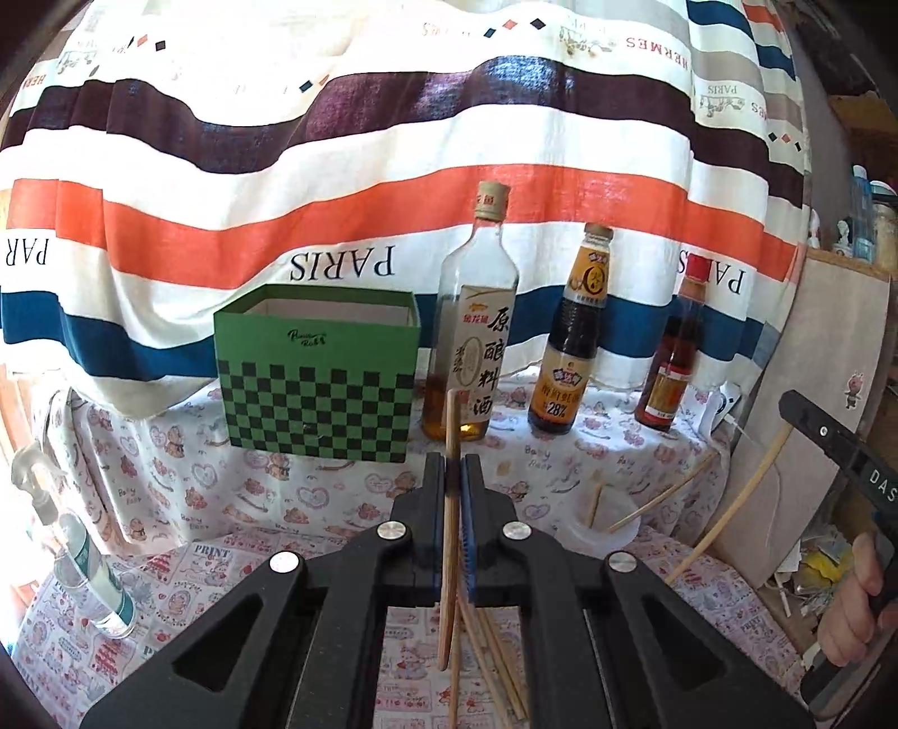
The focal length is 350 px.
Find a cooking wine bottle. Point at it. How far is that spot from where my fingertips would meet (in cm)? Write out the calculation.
Where the fingertips would meet: pixel (446, 464), depth: about 13.1 cm
Cooking wine bottle: pixel (475, 331), depth: about 30.7 cm
Ahead = object depth - fingertip depth = 30.7 - 13.1 = 17.6 cm
Right of the fingertips: about 2.5 cm
Down from the fingertips: about -7.4 cm
Straight-line distance = sqrt(ahead^2 + right^2 + down^2) = sqrt(17.6^2 + 2.5^2 + (-7.4)^2) = 19.3 cm
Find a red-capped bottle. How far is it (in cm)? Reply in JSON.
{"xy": [671, 359], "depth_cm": 40.0}
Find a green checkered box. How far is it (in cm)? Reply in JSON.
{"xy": [317, 376], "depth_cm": 26.3}
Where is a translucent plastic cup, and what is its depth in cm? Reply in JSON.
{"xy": [604, 533], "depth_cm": 30.0}
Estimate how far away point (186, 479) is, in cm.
29.8
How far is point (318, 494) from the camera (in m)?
0.331
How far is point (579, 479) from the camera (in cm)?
38.3
